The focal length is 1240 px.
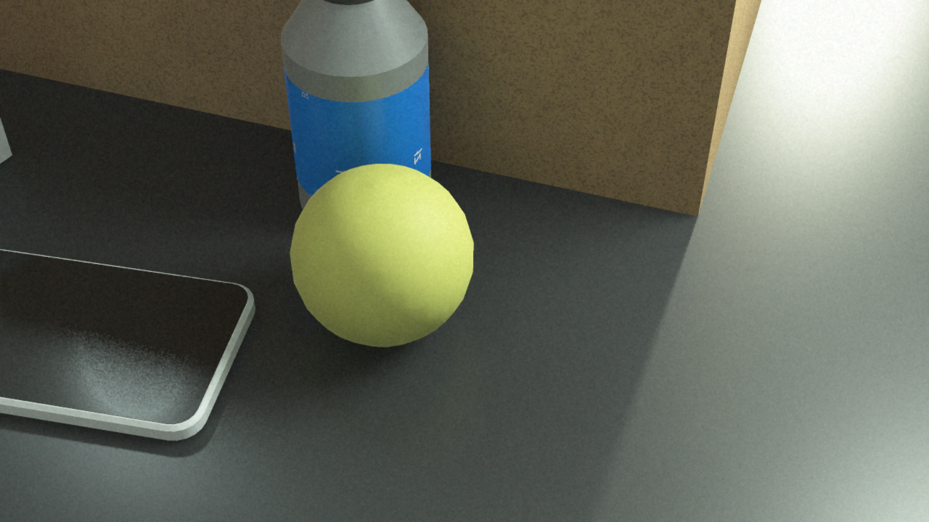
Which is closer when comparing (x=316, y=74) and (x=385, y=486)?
(x=385, y=486)

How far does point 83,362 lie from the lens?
1.464 feet

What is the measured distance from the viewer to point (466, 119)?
522 mm

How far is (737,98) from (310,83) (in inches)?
8.63

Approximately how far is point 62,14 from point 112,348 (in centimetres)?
18.5

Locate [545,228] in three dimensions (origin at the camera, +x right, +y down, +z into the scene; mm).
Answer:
(33, -13, 511)

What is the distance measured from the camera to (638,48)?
472mm

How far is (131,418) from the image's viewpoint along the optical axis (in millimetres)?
428

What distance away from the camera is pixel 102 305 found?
467 millimetres

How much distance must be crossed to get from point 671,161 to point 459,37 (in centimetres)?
9.9

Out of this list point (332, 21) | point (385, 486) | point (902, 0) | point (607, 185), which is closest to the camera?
point (385, 486)

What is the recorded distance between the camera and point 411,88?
1.537 feet

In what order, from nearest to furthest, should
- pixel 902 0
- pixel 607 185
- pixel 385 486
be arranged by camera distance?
pixel 385 486, pixel 607 185, pixel 902 0

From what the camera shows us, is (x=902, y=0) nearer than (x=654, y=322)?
No

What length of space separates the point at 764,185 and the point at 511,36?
13.2 centimetres

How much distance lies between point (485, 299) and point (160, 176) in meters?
0.158

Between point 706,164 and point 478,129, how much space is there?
97 millimetres

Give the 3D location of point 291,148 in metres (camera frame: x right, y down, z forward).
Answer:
(-0.077, -0.050, 0.550)

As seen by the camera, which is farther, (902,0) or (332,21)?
(902,0)

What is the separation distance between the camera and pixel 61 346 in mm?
452

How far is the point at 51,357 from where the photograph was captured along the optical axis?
0.448m

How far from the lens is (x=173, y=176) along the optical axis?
535 millimetres

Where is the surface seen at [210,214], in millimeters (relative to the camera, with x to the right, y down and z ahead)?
(-106, -19, 517)
